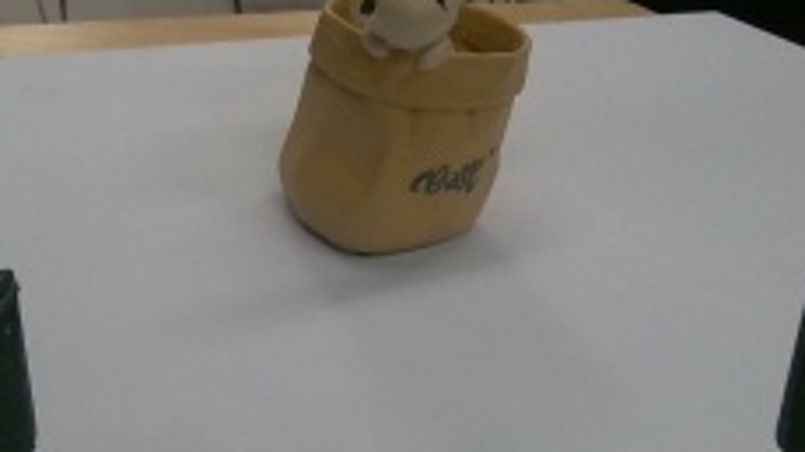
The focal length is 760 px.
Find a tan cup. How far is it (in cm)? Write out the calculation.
Pixel: (390, 159)
Edge pixels: (303, 98), (499, 152)
Span in pixels = sqrt((499 - 303)^2 + (152 - 98)^2) = 203 px
Actual span: about 7.4 cm
Distance = focal length * actual span / span in pixels = 760 * 7.4 / 203 = 27.7 cm
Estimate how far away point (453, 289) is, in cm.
27.5
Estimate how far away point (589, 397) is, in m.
0.238
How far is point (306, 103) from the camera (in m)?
0.277
